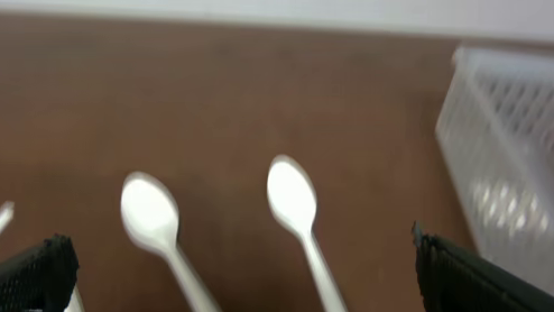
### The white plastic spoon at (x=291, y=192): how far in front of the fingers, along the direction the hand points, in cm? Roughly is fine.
18 centimetres

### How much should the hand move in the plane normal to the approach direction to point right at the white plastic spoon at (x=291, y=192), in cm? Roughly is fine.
right: 4 centimetres / down: 11 centimetres

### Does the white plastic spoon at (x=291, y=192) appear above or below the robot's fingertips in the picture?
above

